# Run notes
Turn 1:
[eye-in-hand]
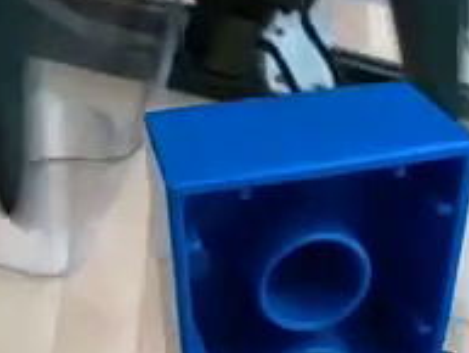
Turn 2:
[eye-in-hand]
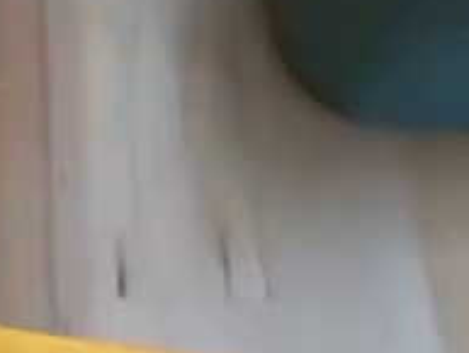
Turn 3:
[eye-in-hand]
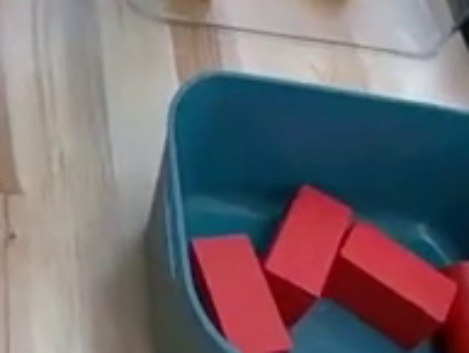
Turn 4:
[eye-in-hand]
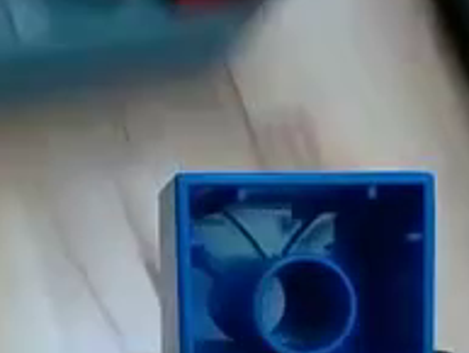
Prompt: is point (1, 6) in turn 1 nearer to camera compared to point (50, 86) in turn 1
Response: yes

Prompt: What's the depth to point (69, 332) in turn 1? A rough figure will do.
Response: 41 centimetres

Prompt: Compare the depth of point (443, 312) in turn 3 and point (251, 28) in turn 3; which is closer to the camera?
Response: point (443, 312) in turn 3

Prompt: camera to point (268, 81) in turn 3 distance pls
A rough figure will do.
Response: 37 centimetres

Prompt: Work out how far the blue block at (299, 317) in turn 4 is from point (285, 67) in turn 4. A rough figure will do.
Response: 22 centimetres

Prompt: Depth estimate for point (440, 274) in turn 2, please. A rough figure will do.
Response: 21 centimetres

